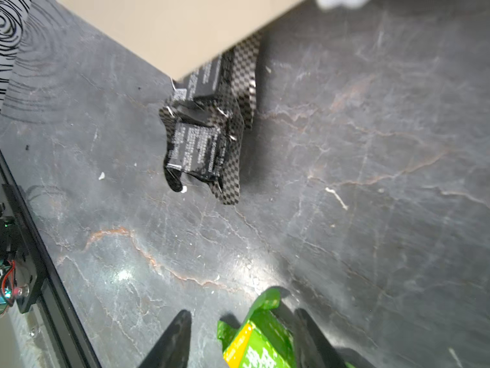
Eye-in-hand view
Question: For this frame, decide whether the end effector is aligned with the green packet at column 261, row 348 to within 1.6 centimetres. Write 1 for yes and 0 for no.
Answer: 0

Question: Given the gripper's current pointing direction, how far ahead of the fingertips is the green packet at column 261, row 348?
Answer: 0.7 centimetres

